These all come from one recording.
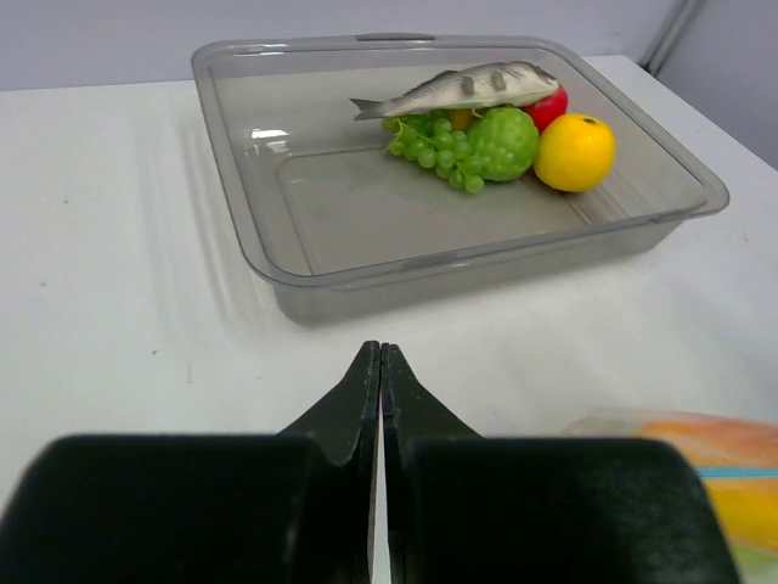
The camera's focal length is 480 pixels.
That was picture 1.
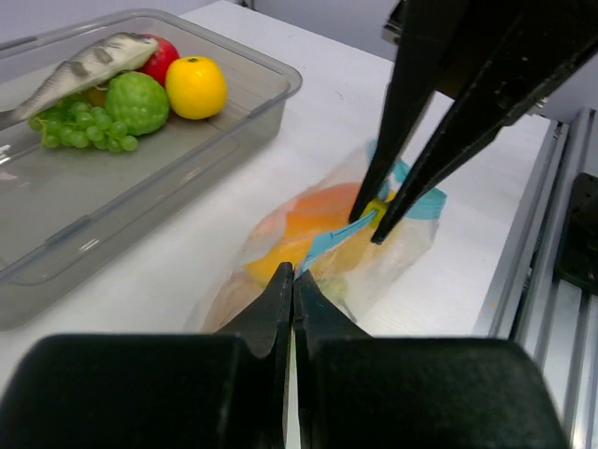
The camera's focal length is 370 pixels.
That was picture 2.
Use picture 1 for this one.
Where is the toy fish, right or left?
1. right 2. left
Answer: 1.
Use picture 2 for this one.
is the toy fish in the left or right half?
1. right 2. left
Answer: 2.
